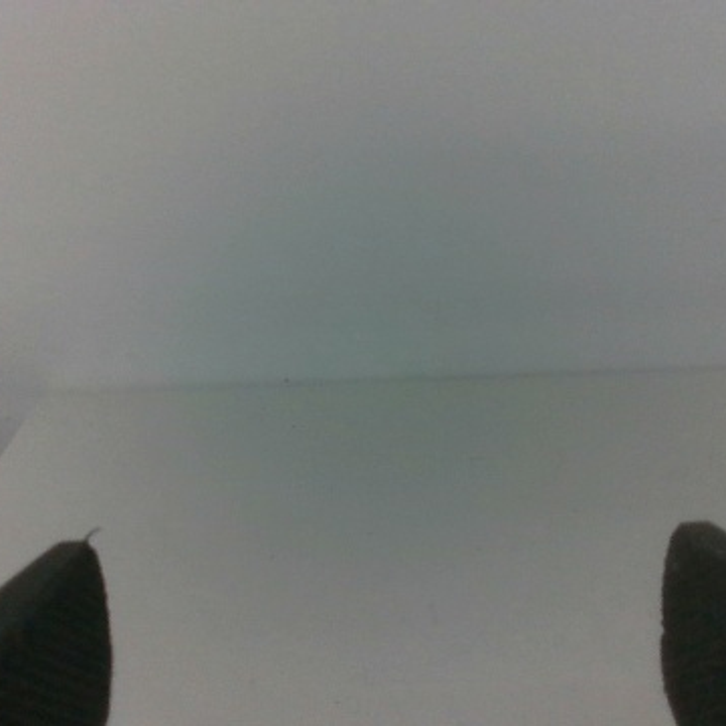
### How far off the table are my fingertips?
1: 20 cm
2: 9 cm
1

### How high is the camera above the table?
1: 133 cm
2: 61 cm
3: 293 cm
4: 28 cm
4

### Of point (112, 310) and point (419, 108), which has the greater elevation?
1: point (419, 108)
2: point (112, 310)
1

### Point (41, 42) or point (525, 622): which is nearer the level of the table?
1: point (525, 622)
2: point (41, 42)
1

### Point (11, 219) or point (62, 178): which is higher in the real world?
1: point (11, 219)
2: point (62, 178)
2

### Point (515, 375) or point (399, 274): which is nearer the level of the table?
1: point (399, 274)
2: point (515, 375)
2

